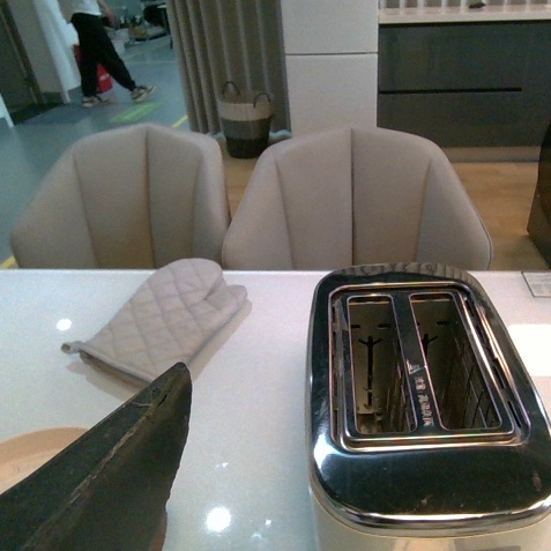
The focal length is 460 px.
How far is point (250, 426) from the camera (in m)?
0.52
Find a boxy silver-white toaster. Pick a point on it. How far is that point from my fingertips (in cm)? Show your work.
Where the fingertips would meet: pixel (378, 382), depth ≈ 10.0 cm
Boxy silver-white toaster: pixel (429, 459), depth ≈ 26.2 cm
Ahead = object depth - fingertip depth = 26.2 - 10.0 = 16.2 cm
Right of the fingertips ≈ 4.2 cm
Down from the fingertips ≈ 8.1 cm
Straight-line distance = √(ahead² + right² + down²) = √(16.2² + 4.2² + 8.1²) = 18.6 cm
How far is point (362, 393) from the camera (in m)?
0.46
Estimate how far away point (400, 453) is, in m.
0.27
